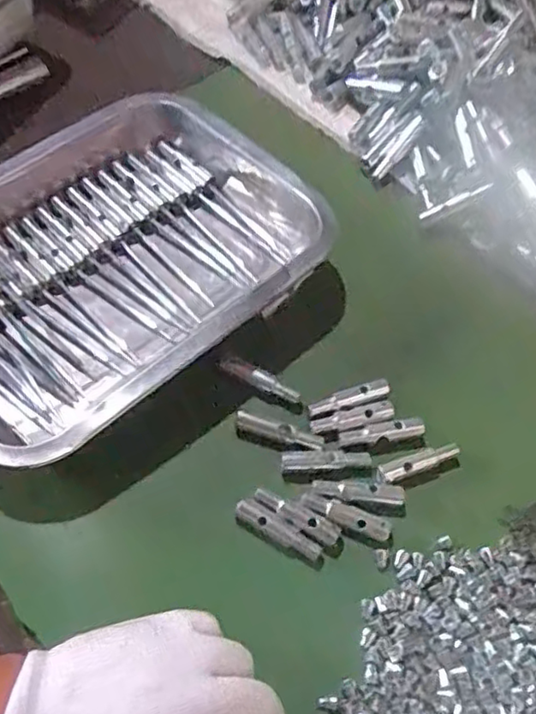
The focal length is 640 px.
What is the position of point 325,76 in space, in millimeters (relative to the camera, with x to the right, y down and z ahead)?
(42, -203, 525)

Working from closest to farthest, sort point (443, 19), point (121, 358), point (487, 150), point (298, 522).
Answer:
point (298, 522) < point (121, 358) < point (487, 150) < point (443, 19)

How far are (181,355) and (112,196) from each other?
154mm

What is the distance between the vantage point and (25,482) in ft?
1.108

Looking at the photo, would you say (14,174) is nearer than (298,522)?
No

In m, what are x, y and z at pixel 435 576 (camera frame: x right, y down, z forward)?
(0.089, 0.120, 0.332)

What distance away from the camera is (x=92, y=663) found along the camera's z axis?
25.8cm

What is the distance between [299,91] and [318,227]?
167mm

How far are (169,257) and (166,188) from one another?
49 millimetres

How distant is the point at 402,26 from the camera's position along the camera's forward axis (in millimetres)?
529

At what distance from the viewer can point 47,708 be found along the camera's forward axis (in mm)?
243

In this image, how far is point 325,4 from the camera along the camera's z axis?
1.827 ft

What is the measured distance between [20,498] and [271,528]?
13.6 cm

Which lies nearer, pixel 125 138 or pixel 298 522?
pixel 298 522

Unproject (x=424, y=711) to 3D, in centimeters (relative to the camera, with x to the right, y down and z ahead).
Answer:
(7.6, 17.5, 29.3)

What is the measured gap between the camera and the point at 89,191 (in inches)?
17.68

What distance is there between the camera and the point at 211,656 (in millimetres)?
265

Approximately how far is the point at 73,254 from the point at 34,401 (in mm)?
104

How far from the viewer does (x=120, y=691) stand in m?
0.243

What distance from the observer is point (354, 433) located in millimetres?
370

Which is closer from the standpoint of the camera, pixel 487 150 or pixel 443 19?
pixel 487 150

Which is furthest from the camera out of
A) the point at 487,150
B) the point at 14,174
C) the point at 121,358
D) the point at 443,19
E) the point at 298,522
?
the point at 443,19

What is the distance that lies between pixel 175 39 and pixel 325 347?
300 mm
